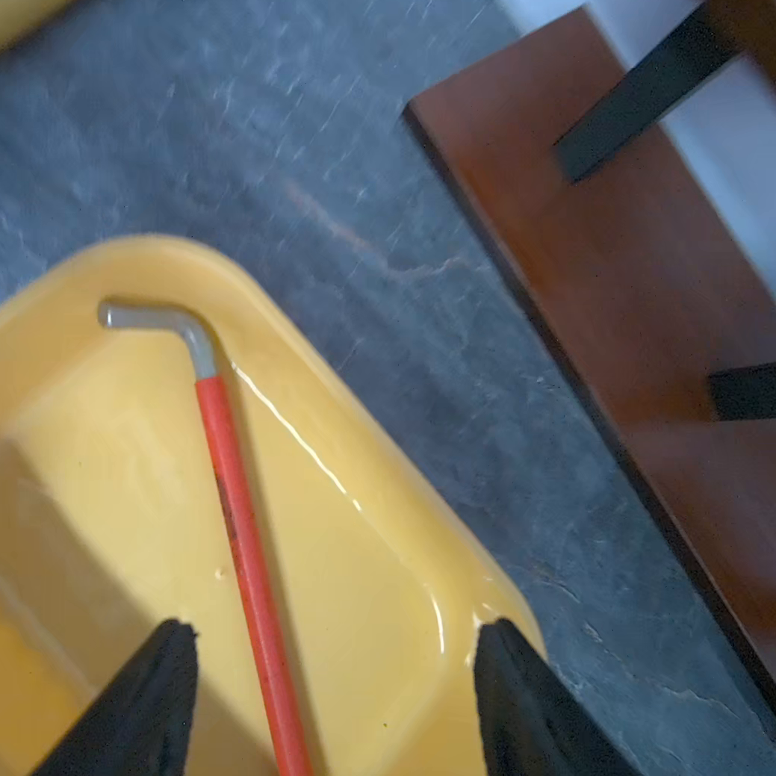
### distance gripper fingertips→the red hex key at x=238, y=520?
5 inches.

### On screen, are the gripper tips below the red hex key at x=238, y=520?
Yes.

